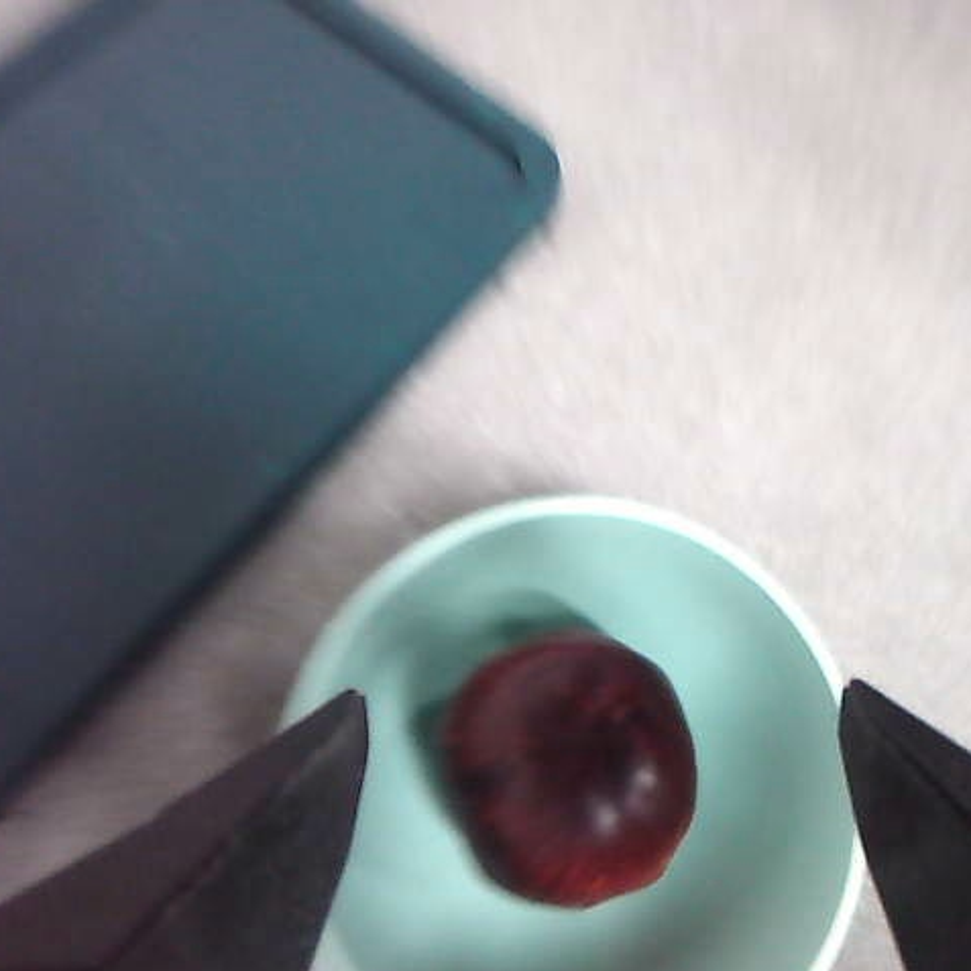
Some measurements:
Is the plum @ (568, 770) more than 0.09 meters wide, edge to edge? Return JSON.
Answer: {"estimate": false}
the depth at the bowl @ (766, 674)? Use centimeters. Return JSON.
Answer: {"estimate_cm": 22.4}
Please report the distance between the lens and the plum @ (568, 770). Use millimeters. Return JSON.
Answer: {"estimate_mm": 186}
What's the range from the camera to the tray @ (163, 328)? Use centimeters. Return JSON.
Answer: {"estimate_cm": 26.7}
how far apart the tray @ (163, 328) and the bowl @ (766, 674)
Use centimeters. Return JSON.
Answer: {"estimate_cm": 19.4}
